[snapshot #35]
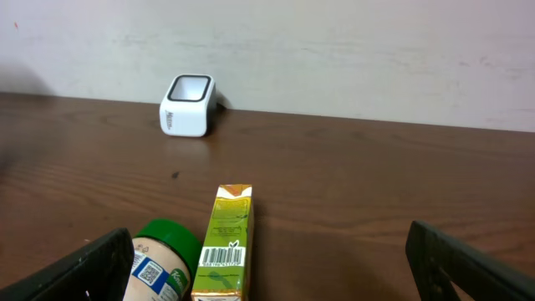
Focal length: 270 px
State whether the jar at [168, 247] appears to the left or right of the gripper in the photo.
left
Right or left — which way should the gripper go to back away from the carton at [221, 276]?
right
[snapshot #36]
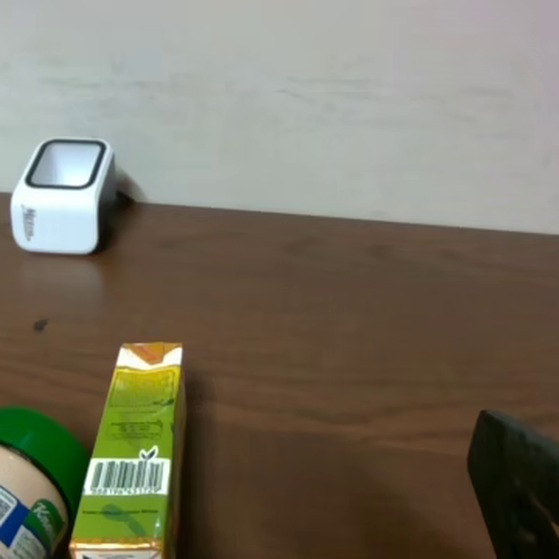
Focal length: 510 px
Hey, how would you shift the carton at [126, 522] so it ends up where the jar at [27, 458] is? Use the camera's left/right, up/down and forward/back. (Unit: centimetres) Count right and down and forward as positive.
(-4.7, -1.9, 1.8)
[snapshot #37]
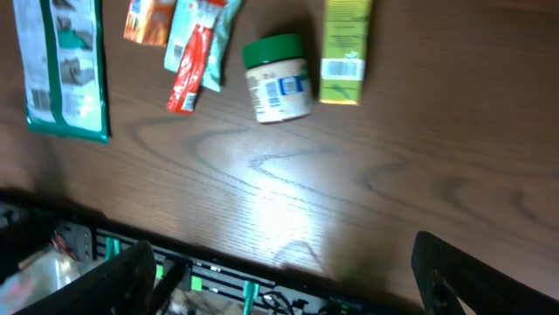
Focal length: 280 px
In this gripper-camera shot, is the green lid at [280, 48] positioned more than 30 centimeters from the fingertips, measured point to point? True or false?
false
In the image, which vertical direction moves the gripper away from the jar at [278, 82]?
down
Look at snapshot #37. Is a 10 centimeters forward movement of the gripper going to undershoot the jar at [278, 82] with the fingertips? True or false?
true
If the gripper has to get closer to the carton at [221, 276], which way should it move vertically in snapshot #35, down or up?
down
